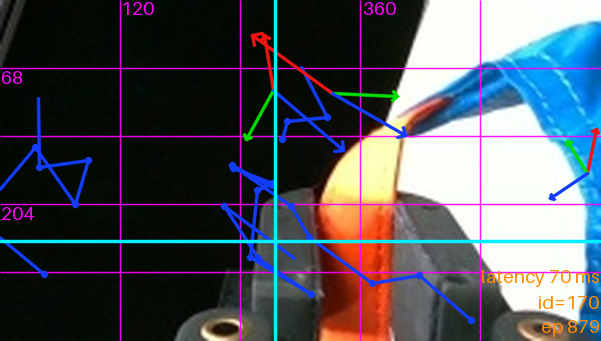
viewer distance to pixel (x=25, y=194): 1104 mm.
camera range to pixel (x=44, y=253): 1137 mm.
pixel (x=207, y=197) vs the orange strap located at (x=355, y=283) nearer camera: The orange strap located at (x=355, y=283).
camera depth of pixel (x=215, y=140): 1275 mm.
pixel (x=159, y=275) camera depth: 1258 mm.
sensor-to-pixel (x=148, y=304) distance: 1257 mm.
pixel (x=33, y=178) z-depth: 1107 mm.
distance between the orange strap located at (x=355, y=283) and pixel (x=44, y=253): 1156 mm.
